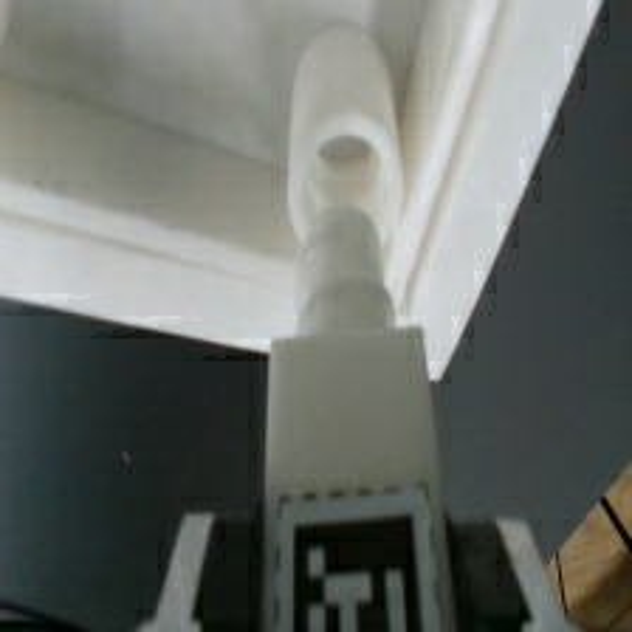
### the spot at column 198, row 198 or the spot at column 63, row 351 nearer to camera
The spot at column 198, row 198

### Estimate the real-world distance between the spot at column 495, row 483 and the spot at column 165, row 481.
Roughly 18.5 cm

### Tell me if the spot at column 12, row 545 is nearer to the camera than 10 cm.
No

